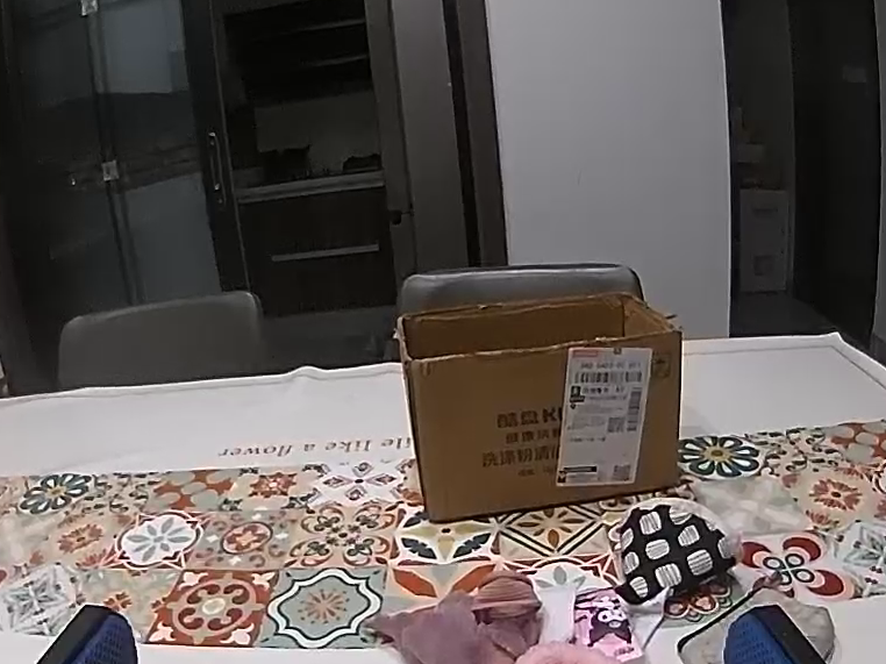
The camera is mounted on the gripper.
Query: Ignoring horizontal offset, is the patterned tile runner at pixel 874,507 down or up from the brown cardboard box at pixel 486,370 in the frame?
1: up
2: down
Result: 2: down
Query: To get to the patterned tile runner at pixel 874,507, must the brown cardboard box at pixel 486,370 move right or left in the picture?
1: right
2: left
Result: 1: right
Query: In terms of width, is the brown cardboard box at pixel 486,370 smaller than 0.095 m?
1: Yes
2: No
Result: 2: No
